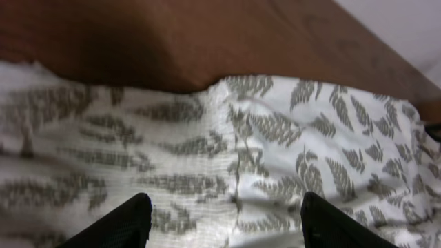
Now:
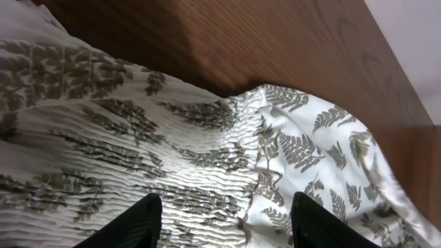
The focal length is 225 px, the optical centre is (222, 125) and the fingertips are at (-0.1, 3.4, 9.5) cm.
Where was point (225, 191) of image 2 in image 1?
[212, 172]
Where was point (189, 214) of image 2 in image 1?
[183, 195]
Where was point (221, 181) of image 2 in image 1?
[206, 164]
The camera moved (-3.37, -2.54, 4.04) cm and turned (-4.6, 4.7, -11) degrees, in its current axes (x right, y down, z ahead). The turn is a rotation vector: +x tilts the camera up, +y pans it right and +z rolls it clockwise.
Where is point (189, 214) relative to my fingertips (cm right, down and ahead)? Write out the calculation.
In image 1: (183, 195)
Lens distortion: small
Without the rotation = (183, 195) rotated by (4.6, -4.7, 11) degrees = (154, 167)
Parallax in y = 167 − 214 = -47 px
Pixels from centre = 167 − 125 = 42 px
Depth = (focal length × move down − pixels from centre × move ahead) / parallax = (225 × (-2.54) − 42 × 4.04) / (-47) = (-571.5 − 169.68) / (-47) = -741.18 / (-47) = 15.8 cm
Right of the camera = (x − centre x) × depth / focal length = (189 − 222) × 15.8 / 225 = -2.3 cm
Down from the camera = (y − centre y) × depth / focal length = (214 − 125) × 15.8 / 225 = 6.2 cm
Offset = (right, down, depth) − fingertips = (-2.3, 6.2, 15.8) − (-0.1, 3.4, 9.5) = (-2.2, 2.8, 6.3) cm
Between the fingers? no
